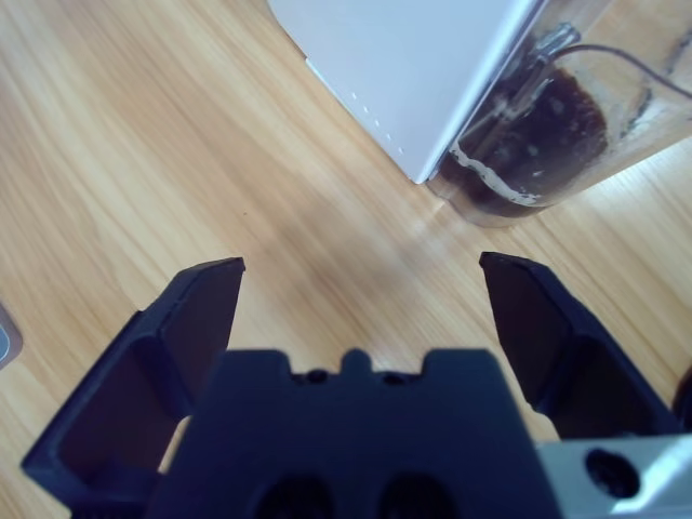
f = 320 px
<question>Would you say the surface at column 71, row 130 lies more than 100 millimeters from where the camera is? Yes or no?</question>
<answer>Yes.</answer>
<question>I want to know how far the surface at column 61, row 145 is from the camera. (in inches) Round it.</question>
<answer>9 inches.</answer>
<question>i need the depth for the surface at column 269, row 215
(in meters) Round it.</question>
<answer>0.22 meters.</answer>
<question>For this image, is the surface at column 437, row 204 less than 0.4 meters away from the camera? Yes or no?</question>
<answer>Yes.</answer>
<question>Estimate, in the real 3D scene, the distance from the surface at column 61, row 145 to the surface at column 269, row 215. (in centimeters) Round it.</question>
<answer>15 centimeters.</answer>
